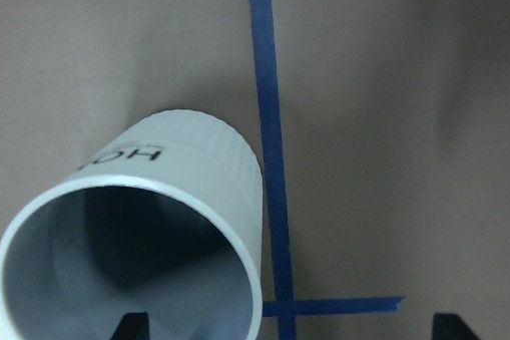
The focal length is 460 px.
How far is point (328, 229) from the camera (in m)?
0.24
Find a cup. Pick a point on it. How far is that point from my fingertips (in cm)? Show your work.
Where the fingertips would meet: at (287, 325), depth ≈ 16.0 cm
Cup: at (151, 229), depth ≈ 24.2 cm
Forward = object depth - fingertip depth = 24.2 - 16.0 = 8.2 cm
Right of the fingertips ≈ -6.4 cm
Down from the fingertips ≈ -2.1 cm
Straight-line distance = sqrt(forward^2 + right^2 + down^2) = sqrt(8.2^2 + (-6.4)^2 + (-2.1)^2) = 10.6 cm
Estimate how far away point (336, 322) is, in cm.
25.8
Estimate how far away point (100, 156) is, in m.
0.16
